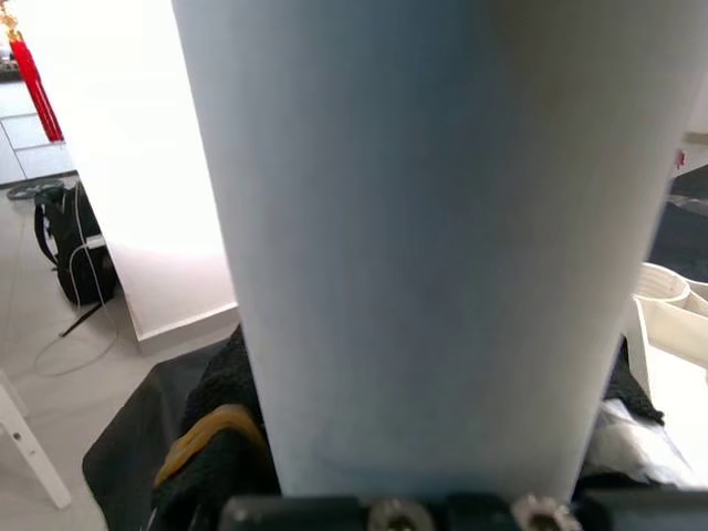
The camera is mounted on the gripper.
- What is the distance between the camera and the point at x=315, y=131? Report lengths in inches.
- 1.7 in
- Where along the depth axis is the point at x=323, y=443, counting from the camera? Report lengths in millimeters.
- 63 mm
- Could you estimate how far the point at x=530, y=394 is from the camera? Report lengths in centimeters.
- 5.6 cm
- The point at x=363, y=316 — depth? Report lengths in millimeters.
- 51 mm
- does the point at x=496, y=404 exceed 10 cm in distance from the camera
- no
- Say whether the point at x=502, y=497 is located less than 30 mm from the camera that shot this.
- no
